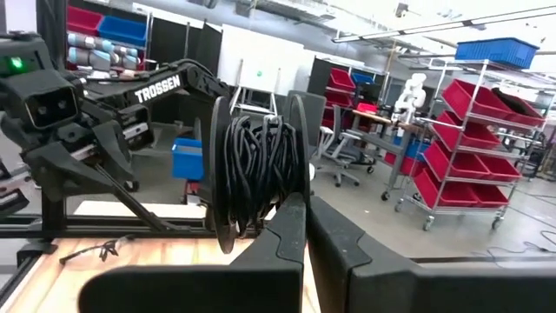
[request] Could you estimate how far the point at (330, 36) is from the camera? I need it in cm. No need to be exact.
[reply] 555 centimetres
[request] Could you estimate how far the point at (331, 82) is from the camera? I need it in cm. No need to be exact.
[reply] 477 centimetres
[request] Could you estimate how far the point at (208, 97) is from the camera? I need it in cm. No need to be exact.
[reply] 58 centimetres
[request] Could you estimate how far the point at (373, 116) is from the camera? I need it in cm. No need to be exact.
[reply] 394 centimetres
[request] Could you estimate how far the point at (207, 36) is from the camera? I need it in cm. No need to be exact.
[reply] 415 centimetres
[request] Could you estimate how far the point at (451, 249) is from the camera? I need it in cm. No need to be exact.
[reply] 265 centimetres
